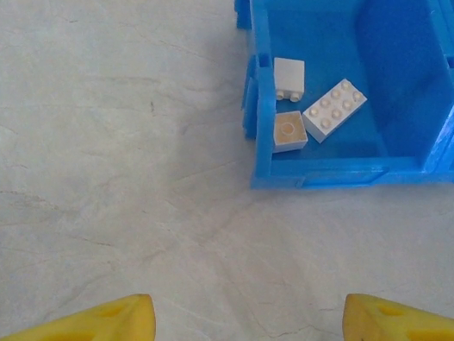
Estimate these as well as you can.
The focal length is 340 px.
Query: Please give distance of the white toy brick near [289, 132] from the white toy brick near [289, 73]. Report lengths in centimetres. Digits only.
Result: 7.0
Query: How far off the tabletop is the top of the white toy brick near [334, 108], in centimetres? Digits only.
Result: 2.4
